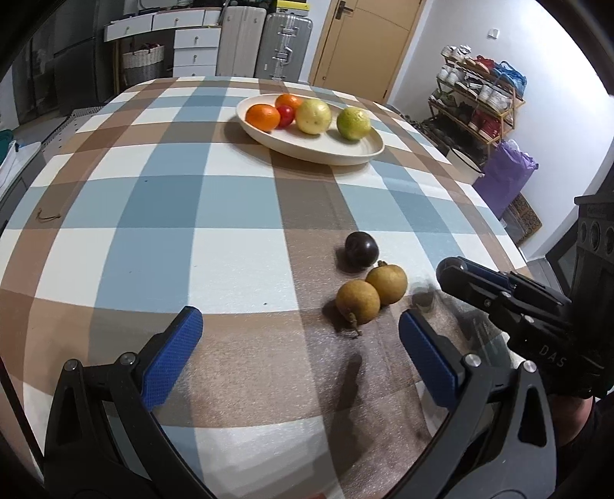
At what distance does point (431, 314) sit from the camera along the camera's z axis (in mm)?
157

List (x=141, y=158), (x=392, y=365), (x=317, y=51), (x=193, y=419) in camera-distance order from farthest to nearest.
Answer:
(x=317, y=51) > (x=141, y=158) > (x=392, y=365) > (x=193, y=419)

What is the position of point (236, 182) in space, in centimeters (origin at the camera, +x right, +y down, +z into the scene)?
(-5.7, -5.1, 20.0)

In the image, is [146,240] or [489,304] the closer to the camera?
[489,304]

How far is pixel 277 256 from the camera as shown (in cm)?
16.0

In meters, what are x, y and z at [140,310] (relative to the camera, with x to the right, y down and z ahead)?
(-0.093, 0.041, 0.110)

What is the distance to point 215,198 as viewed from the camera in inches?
7.16

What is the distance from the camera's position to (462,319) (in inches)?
6.26

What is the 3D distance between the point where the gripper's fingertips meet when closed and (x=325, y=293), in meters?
0.025

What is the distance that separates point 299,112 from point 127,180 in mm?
211

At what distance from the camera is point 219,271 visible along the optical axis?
14.2cm

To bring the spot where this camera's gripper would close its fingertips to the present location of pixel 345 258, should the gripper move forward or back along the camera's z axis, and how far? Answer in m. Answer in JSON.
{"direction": "forward", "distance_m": 0.042}

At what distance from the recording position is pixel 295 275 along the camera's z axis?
0.504 ft

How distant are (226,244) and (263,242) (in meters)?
0.026

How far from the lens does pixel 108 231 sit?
135 millimetres

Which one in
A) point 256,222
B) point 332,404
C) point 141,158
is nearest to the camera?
point 332,404

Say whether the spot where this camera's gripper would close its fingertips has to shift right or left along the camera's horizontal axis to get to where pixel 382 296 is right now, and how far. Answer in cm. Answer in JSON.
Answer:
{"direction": "right", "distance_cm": 5.2}

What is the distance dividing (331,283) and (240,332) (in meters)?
0.068

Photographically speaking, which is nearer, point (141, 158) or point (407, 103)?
point (141, 158)

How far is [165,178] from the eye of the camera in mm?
184

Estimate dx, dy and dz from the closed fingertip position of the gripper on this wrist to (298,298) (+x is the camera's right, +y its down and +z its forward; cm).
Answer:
(-0.1, 0.1, 1.2)

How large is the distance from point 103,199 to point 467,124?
179.1 cm

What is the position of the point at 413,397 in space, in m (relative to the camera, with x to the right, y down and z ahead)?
(0.071, 0.099, 0.112)

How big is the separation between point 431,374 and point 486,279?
115 millimetres

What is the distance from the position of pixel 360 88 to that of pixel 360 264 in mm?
2645

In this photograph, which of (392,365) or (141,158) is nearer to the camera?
(392,365)

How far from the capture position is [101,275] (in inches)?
4.47
